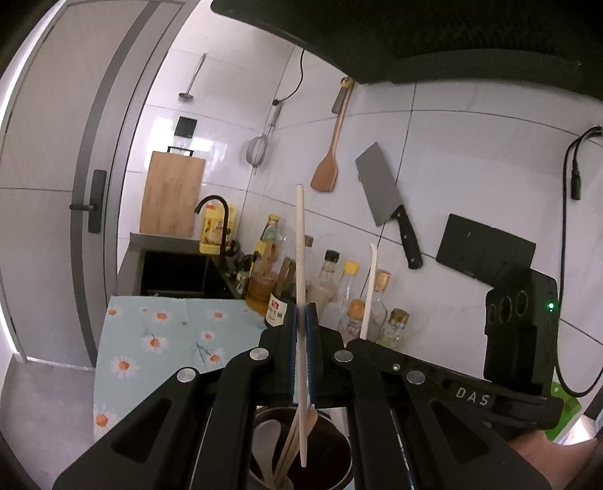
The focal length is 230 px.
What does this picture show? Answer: A black gripper holds a pale wooden stick above a dark round container of utensils in a kitchen with white tiled walls.
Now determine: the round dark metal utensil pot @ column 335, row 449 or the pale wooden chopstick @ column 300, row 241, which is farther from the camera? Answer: The round dark metal utensil pot.
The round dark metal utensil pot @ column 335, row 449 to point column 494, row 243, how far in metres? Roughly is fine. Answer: 0.36 m.
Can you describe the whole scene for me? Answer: This is a kitchen corner with white tiled walls, where a cleaver, a wooden spatula and other tools hang. Bottles and jars stand along the wall near a dark sink, and a light blue surface with a daisy pattern is next to them. In front, a black gripper is over a dark container of utensils, and a grey door is on the left.
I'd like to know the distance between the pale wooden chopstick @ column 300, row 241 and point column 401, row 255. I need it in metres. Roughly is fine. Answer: 0.36 m.
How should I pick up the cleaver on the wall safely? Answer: By its black handle, keeping clear of the blade.
